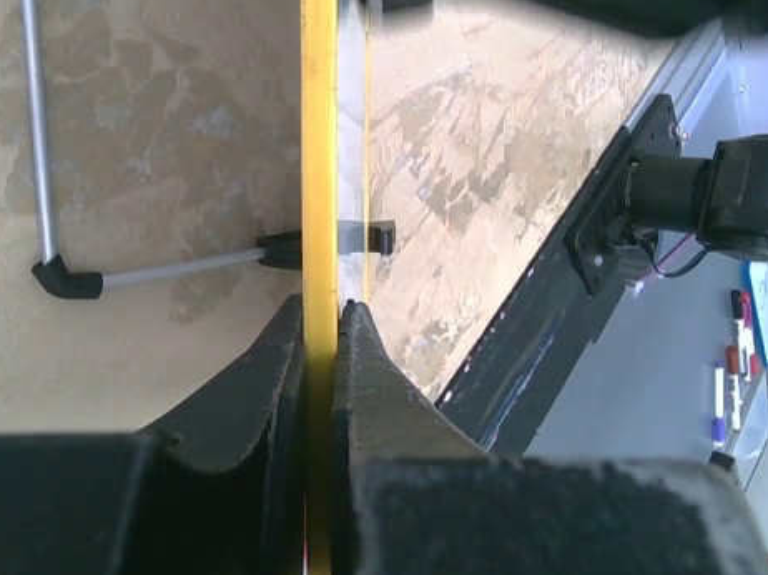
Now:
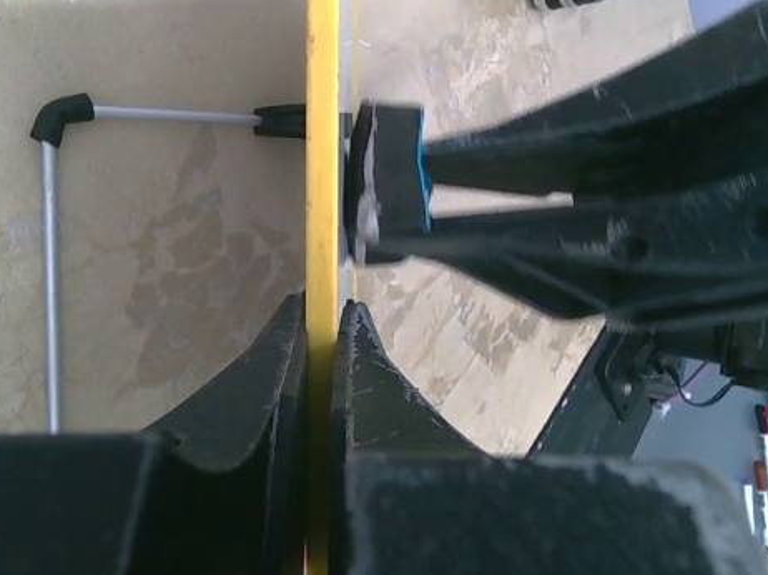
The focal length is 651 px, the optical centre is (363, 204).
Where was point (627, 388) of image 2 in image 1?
[598, 259]
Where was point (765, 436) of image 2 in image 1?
[739, 321]
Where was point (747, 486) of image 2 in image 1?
[718, 369]
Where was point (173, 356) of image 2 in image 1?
[54, 180]
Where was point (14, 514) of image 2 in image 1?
on the gripper
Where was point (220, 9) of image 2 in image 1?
out of view
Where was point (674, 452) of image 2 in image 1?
[646, 333]
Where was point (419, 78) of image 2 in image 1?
out of view
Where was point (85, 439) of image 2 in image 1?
on the gripper
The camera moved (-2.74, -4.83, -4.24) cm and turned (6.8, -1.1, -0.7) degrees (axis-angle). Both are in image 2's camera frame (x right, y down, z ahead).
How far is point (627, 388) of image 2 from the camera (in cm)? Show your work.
In image 1: (598, 259)
Lens distortion: small
Without the rotation = (598, 259) rotated by (-6.8, 1.1, 0.7) degrees = (615, 342)
Parallax in y = 342 - 388 = -46 px
Pixels from centre = 342 - 204 = 138 px
Depth = (focal length · move down - pixels from centre · move ahead) / parallax = (651 · (-4.83) - 138 · (-4.24)) / (-46) = (-3144.33 - (-585.12)) / (-46) = -2559.21 / (-46) = 55.6 cm
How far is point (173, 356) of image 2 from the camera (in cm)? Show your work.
In image 1: (54, 180)
Lens distortion: small
Without the rotation = (54, 180) rotated by (-6.8, 1.1, 0.7) degrees = (68, 254)
Parallax in x = 68 - 173 = -105 px
Pixels from centre = 68 - 363 = -295 px
Depth = (focal length · move right - pixels from centre · move ahead) / parallax = (651 · (-2.74) - (-295) · (-4.24)) / (-105) = (-1783.74 - 1250.8) / (-105) = -3034.54 / (-105) = 28.9 cm
